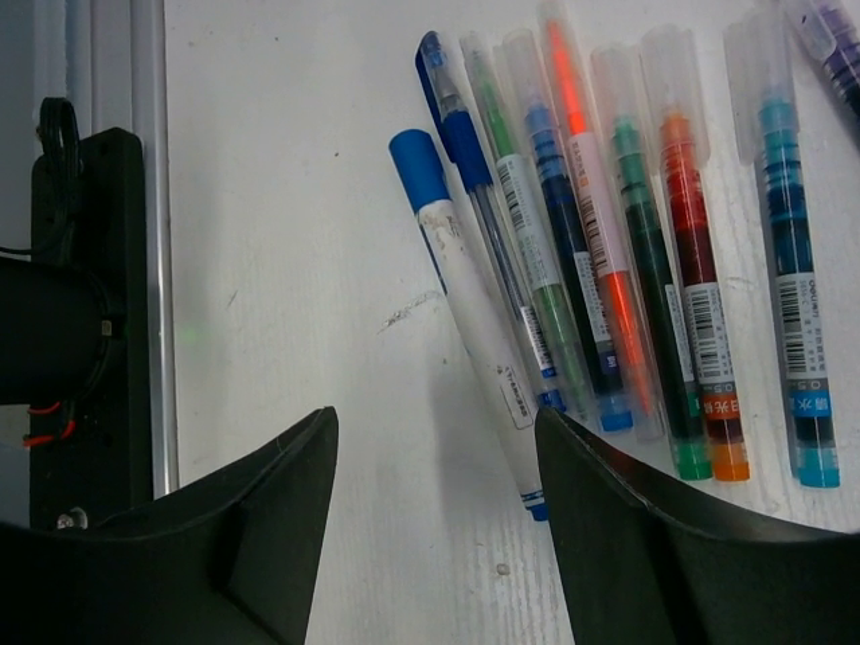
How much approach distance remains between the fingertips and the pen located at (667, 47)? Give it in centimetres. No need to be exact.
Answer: 10 cm.
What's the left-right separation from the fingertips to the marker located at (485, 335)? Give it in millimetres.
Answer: Right by 17 mm.
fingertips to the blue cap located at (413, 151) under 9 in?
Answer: Yes.
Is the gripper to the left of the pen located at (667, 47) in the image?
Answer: Yes.
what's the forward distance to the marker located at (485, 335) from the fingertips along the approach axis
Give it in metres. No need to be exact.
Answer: 0.03 m.
